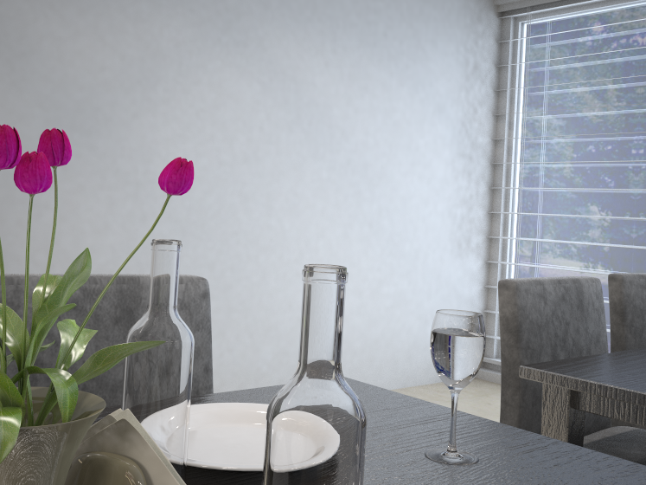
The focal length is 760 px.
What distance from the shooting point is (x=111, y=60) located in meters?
2.83

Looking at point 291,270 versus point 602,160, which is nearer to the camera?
point 291,270

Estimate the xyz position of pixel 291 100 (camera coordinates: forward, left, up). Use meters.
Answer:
(3.39, 0.14, 0.63)

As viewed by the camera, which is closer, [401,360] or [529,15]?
[401,360]

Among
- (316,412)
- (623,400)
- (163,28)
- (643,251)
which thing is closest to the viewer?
(316,412)

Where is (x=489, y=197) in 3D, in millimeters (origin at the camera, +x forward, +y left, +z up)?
(4362, -956, 256)

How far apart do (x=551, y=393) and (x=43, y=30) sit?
2.19 metres

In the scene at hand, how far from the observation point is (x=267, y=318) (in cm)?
339

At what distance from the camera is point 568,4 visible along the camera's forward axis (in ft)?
13.0

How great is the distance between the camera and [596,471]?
0.73 m

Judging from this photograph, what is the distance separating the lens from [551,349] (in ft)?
4.87

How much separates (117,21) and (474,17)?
7.05ft

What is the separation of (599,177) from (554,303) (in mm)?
2683

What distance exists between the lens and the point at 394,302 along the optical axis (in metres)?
3.90

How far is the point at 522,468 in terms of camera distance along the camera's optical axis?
2.39ft

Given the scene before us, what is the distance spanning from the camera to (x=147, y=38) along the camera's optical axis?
9.56 feet

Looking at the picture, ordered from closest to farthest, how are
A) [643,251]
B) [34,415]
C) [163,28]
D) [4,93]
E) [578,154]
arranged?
[34,415], [4,93], [163,28], [643,251], [578,154]

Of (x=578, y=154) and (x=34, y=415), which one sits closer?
(x=34, y=415)

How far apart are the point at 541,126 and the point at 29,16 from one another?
9.06 ft

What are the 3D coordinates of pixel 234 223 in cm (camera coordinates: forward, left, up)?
(324, 37, 8)

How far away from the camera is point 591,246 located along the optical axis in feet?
13.1

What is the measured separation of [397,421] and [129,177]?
224cm

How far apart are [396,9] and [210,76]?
46.3 inches
